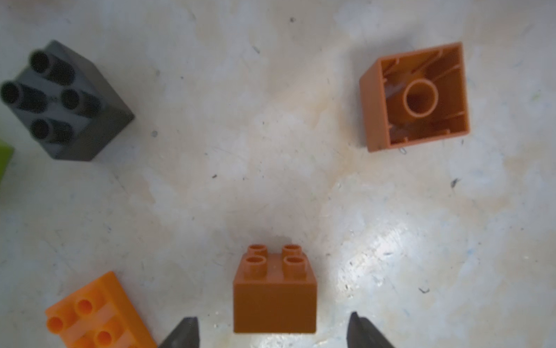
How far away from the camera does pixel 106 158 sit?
0.343 ft

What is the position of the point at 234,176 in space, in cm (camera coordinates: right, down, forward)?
(-2.0, 0.2, 10.7)

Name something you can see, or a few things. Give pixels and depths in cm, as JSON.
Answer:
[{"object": "upright brown brick", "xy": [275, 296], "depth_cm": 7.9}, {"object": "orange brick", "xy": [98, 332], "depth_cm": 9.6}]

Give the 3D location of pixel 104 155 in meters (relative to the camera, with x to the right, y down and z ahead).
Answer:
(-0.079, -0.008, 0.104)

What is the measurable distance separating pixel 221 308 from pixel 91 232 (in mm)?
70

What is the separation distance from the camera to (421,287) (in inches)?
4.46

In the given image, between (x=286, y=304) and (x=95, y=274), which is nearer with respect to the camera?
(x=286, y=304)

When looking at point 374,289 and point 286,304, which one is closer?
point 286,304

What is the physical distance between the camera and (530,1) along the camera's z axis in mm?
110

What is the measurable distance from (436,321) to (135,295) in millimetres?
146

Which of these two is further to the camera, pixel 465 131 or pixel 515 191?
pixel 515 191

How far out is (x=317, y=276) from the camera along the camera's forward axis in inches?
4.33

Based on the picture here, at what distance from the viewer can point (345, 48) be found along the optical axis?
0.352 feet

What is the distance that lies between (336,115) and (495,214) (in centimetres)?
8.6

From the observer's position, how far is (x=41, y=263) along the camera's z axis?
4.10 inches

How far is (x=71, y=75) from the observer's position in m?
0.090

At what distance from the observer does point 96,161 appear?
0.104 metres

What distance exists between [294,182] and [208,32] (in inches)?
2.83
